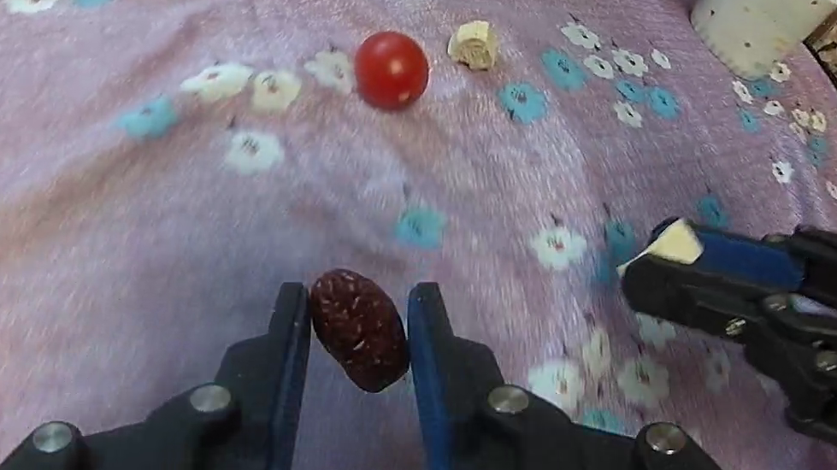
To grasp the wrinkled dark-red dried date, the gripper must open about 0.7 inches.
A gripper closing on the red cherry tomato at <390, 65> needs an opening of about 1.1 inches.
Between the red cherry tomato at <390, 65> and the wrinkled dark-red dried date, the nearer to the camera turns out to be the wrinkled dark-red dried date.
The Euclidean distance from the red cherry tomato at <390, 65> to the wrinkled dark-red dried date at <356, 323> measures 4.3 inches.
